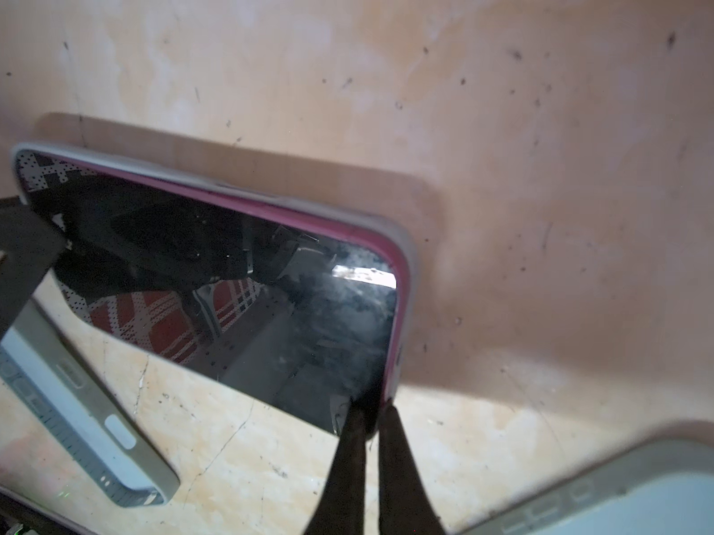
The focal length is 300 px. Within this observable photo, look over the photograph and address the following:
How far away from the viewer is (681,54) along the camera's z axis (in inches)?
1.99

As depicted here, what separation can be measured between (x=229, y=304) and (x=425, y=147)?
0.078 metres

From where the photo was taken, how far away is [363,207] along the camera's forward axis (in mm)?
83

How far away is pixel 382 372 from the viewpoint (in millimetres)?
89

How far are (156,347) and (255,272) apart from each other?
0.069 meters

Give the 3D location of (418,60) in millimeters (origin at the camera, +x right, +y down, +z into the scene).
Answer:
(14, -43, 65)

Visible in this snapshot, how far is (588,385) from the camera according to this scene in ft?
0.269

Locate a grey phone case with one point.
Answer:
(411, 287)

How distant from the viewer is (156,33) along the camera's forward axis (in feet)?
0.271

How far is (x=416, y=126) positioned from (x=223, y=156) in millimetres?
58

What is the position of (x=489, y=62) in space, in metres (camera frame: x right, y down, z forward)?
(0.028, -0.040, 0.061)

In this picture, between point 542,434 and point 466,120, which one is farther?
point 542,434

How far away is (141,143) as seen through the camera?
0.327 ft

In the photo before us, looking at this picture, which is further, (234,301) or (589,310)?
(234,301)

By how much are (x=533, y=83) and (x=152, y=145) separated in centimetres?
10.9

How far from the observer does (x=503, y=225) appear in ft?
0.238

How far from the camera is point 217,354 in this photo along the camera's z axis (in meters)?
0.116
